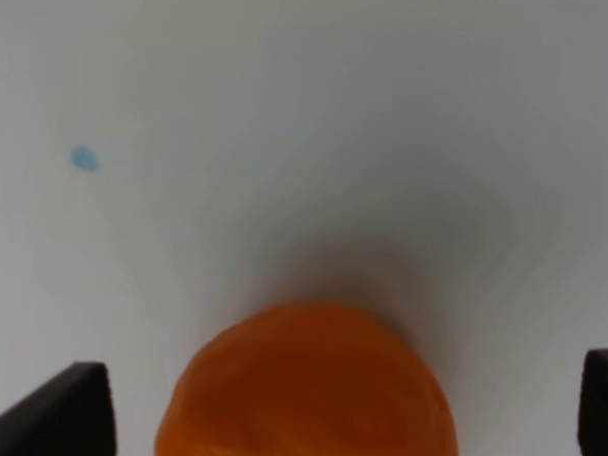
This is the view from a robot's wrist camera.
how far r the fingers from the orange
0.020 m.
